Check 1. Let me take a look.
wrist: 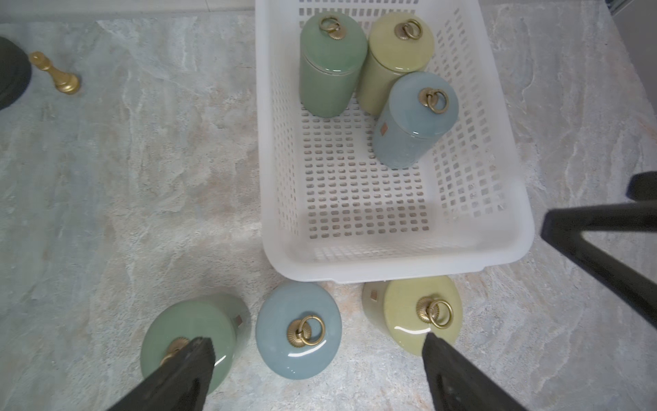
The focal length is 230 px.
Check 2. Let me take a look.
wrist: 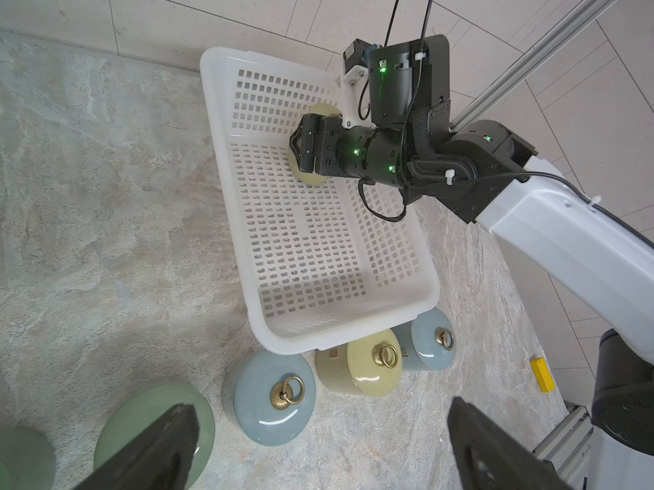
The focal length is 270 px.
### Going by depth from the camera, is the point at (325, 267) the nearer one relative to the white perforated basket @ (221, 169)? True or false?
False.

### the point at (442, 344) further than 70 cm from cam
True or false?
False.

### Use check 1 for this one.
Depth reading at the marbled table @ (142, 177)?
About 30.4 cm.

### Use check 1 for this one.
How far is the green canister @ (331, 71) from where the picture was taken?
About 26.0 cm.

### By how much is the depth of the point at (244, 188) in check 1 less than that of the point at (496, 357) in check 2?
22.7 cm.

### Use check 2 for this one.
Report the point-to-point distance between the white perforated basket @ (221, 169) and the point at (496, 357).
About 58.5 cm.

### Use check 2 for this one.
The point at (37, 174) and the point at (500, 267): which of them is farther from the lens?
The point at (500, 267).

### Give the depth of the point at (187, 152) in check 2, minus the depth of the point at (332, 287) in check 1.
8.1 cm.

